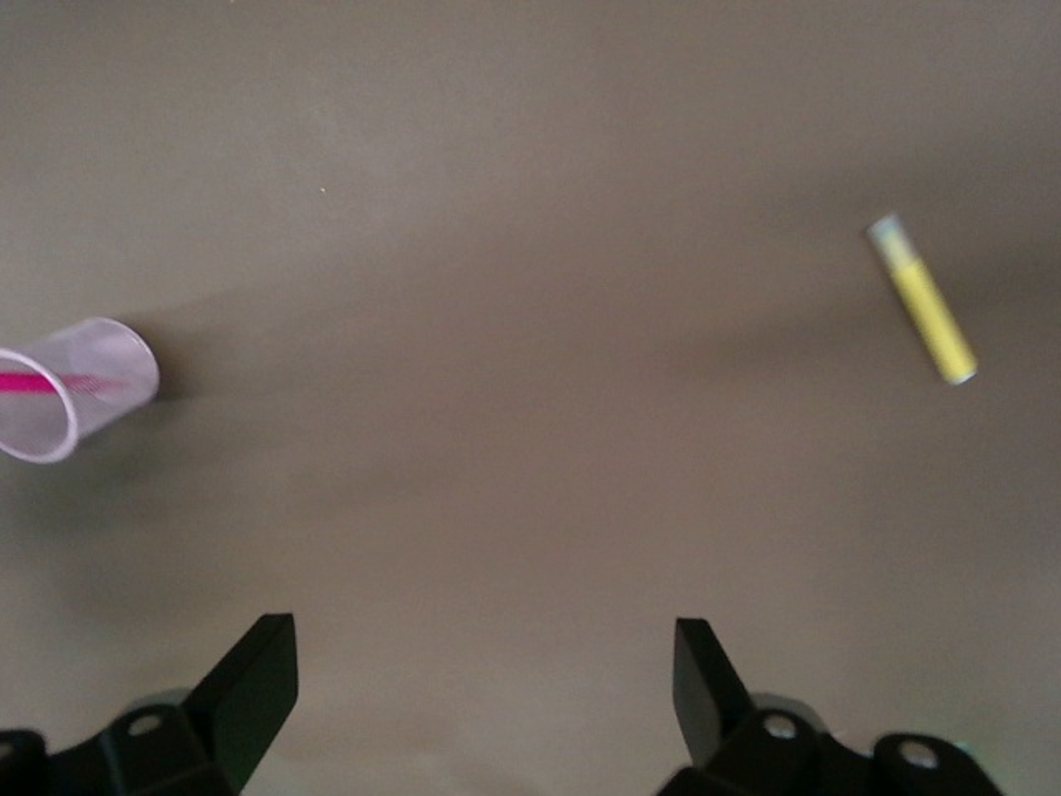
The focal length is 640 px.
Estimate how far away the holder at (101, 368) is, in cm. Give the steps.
Physical size: about 8.2 cm
Edge pixels: (55, 334), (89, 436)
Size in the image = sqrt((89 - 55)^2 + (436 - 334)^2) = 108 px
Depth = focal length * physical size / size in the image = 640 * 8.2 / 108 = 48.6 cm
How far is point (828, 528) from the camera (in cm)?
52.4
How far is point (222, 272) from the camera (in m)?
0.517
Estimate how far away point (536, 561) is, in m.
0.579
